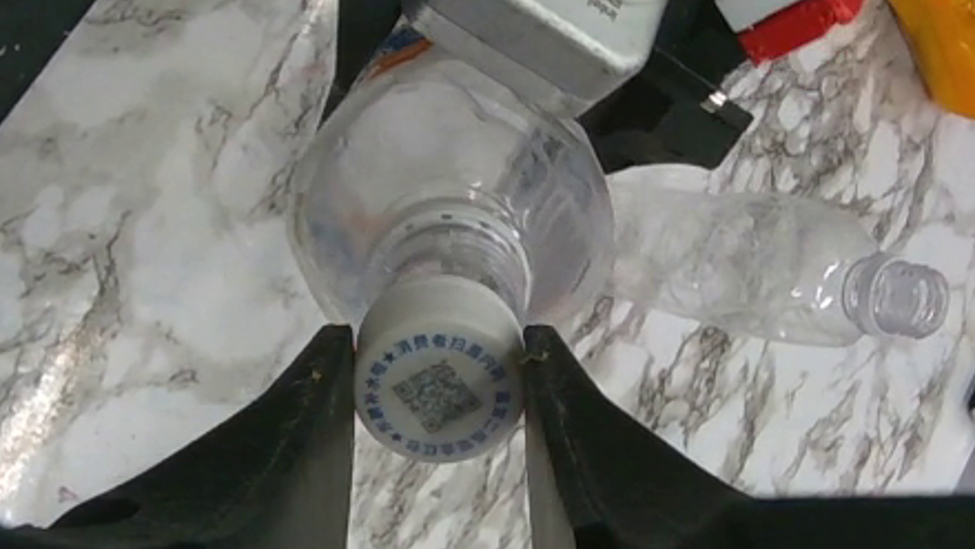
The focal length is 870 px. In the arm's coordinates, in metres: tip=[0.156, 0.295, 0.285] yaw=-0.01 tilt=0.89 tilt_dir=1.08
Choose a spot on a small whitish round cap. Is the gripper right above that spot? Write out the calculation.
Small whitish round cap: pixel (439, 339)
Spot straight below the gripper: (442, 347)
Gap right in the image: about -0.005 m
Gap up in the image: about 0.004 m
Image right, in the arm's axes = (cos(yaw), sin(yaw)) = (cos(-0.01), sin(-0.01)) = (1.000, -0.010)
Image up, in the arm's axes = (-sin(yaw), cos(yaw)) = (0.010, 1.000)
Move = gap right * image right + gap up * image up = -0.005 * (1.000, -0.010) + 0.004 * (0.010, 1.000) = (-0.005, 0.004) m
Goal = tip + move = (0.156, 0.295) + (-0.005, 0.004) = (0.151, 0.299) m
Length of the move = sqrt((-0.005)^2 + 0.004^2) = 0.006 m
Lined up (within 0.02 m)? 0.006 < 0.02, so yes
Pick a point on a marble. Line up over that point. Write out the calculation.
Marble: pixel (100, 295)
Spot straight below the gripper: (442, 347)
Gap right in the image: about -0.027 m
Gap up in the image: about -0.031 m, ignoring height (the point only appears above the landing spot because of the viewpoint)
Image right, in the arm's axes = (cos(yaw), sin(yaw)) = (cos(-0.01), sin(-0.01)) = (1.000, -0.010)
Image up, in the arm's axes = (-sin(yaw), cos(yaw)) = (0.010, 1.000)
Move = gap right * image right + gap up * image up = -0.027 * (1.000, -0.010) + (-0.031) * (0.010, 1.000) = (-0.027, -0.031) m
Goal = tip + move = (0.156, 0.295) + (-0.027, -0.031) = (0.129, 0.264) m
Length of the move = sqrt((-0.027)^2 + (-0.031)^2) = 0.041 m
Lined up before moving (within 0.02 m)? 0.041 >= 0.02, so no
